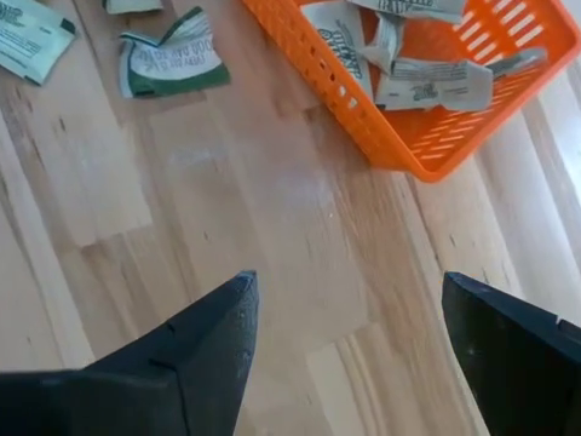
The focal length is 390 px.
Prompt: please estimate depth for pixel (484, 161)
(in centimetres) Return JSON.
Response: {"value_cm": 22.3}

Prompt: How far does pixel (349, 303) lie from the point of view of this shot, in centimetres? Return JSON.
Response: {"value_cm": 20.3}

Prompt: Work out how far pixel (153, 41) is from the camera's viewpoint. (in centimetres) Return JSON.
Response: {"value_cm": 19.1}

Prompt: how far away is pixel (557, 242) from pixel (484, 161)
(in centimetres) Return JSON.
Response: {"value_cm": 6.8}

